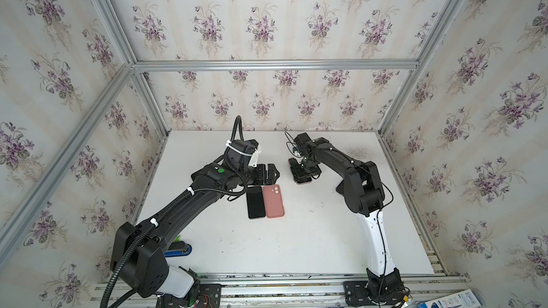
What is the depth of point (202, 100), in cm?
116.9
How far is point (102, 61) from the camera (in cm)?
81.6
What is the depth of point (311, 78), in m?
1.08
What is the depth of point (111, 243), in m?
0.83
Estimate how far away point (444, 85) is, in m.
0.89
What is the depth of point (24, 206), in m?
0.53
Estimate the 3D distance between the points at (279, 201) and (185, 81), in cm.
71.4
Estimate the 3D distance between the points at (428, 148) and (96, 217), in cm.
129.6
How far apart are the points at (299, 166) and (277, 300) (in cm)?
48.8
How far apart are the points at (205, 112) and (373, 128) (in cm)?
92.6
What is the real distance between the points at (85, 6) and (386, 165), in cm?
132.5
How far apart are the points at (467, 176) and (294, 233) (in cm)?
63.2
